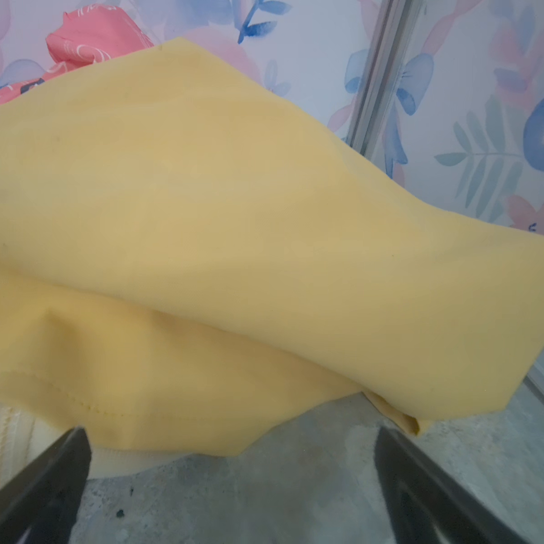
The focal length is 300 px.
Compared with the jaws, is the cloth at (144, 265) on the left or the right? Left
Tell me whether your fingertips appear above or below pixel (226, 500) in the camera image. Above
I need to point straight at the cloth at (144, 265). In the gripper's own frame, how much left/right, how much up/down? 0.034 m left, 0.034 m up
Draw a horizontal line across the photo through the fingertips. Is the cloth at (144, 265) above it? Yes
